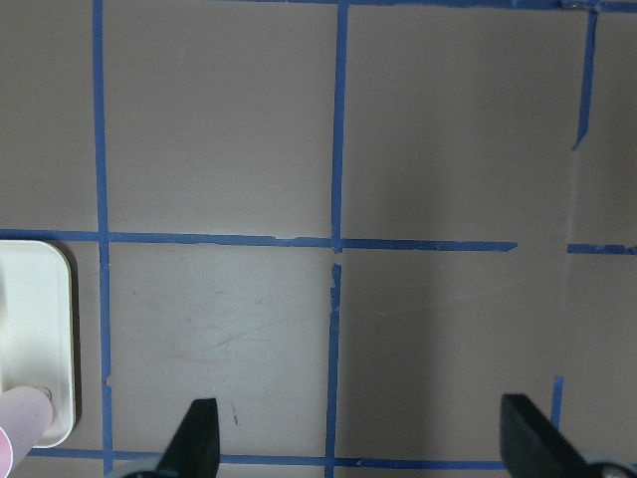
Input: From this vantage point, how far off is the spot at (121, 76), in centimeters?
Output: ~45.7 centimeters
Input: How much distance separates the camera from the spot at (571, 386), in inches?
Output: ~19.3 inches
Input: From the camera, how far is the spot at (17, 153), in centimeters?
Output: ~46.7 centimeters
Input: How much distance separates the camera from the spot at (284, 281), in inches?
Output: ~18.9 inches
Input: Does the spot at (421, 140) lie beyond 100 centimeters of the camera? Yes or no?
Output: no
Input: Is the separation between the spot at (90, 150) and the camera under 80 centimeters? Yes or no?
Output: yes
